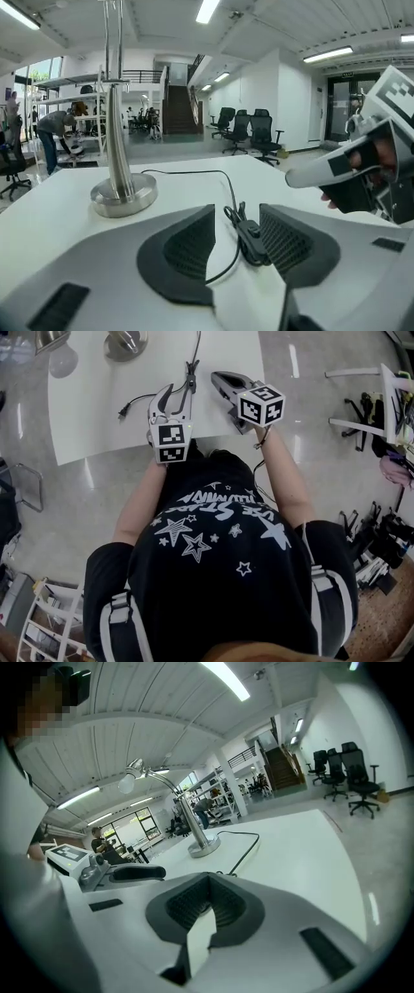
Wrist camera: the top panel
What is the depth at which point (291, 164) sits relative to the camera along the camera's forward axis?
258.7cm

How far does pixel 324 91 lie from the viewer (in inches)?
114.82

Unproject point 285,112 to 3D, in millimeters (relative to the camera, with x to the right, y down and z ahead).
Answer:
(1941, -1309, 2782)

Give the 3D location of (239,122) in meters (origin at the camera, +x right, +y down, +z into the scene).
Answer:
(0.821, -1.103, 3.279)

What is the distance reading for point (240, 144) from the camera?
360.6cm

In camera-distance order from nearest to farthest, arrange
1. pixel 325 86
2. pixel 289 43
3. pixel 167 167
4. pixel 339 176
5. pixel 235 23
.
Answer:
pixel 339 176
pixel 167 167
pixel 235 23
pixel 289 43
pixel 325 86

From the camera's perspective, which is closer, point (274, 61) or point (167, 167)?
point (167, 167)

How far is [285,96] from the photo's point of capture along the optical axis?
2626 mm

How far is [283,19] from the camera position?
1.266m

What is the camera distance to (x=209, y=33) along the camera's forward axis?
6.880 ft

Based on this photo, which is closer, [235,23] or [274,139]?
[235,23]

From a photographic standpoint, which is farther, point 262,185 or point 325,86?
point 325,86

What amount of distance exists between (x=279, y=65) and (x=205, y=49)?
1.882m

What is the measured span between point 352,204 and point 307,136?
436.2cm

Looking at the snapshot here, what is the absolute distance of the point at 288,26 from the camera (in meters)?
1.400

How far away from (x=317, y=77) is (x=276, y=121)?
2.383m

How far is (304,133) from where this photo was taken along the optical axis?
3.192m

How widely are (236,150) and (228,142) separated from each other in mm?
565

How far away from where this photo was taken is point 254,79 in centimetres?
321.7

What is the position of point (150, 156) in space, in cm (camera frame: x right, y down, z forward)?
(-140.1, -19.1, 334.1)

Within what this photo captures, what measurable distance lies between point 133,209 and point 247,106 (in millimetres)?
4270

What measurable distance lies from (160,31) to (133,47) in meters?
0.765

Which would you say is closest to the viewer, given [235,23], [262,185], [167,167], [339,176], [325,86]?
[339,176]
